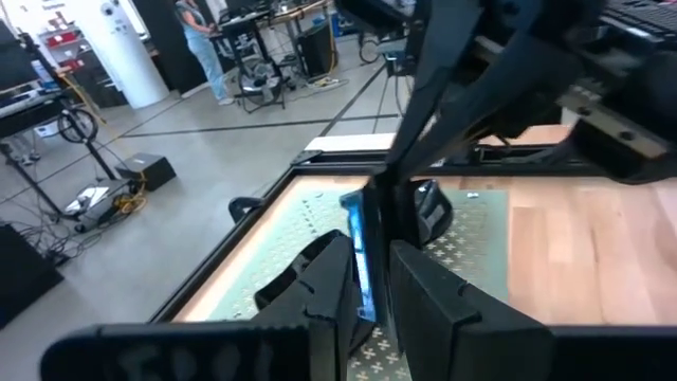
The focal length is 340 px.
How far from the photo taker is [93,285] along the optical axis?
207.4cm

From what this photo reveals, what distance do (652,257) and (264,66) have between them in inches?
171.84

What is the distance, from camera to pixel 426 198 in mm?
295

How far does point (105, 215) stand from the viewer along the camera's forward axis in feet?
9.073

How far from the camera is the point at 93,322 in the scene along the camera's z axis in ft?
5.916

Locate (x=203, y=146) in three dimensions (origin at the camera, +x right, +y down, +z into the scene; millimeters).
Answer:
(-1425, -488, 3528)

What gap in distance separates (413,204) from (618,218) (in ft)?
1.457

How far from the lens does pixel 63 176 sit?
345.0 cm

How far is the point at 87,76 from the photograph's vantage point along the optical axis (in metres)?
4.976

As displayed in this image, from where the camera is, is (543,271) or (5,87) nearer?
(543,271)

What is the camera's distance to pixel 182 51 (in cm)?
495.3

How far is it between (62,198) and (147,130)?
1695 millimetres

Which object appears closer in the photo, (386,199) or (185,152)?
(386,199)

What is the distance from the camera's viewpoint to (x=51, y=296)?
82.33 inches

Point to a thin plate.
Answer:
(360, 254)

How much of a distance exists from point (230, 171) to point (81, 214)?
3.897 ft

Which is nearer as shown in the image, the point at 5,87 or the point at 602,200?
the point at 602,200

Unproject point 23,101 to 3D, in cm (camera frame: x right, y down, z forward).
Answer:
(-222.5, -64.9, 237.3)
